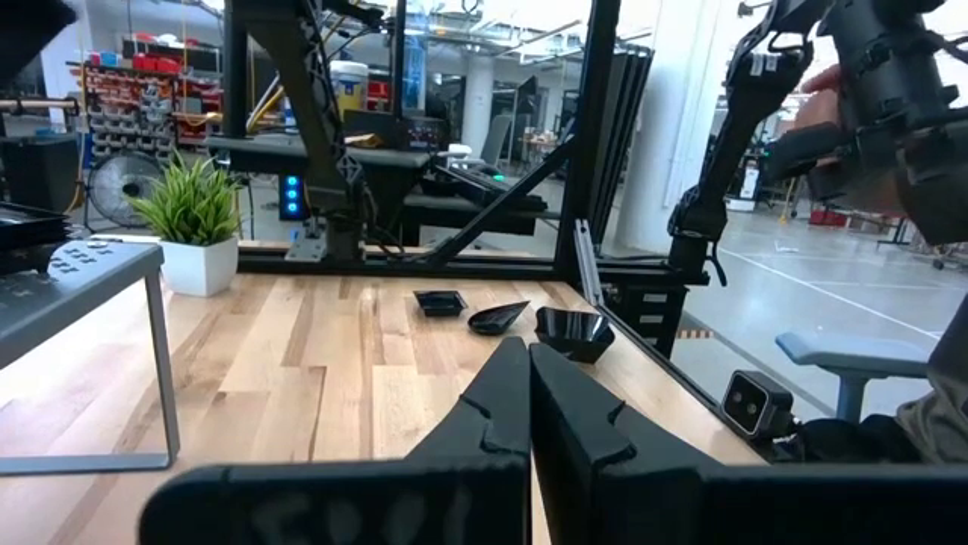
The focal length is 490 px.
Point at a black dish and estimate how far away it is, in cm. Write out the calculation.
Position in the image: (577, 333)
Edges: (536, 331), (613, 341)
Size in the image = sqrt((613 - 536)^2 + (341 - 331)^2) = 78 px
Real size ≈ 8.8 cm
Distance from the camera = focal length * real size / size in the image = 490 * 8.8 / 78 = 55.3 cm
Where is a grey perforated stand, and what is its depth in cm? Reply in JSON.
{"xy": [96, 267], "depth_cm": 25.1}
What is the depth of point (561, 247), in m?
0.83
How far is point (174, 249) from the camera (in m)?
0.59
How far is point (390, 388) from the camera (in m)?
0.47
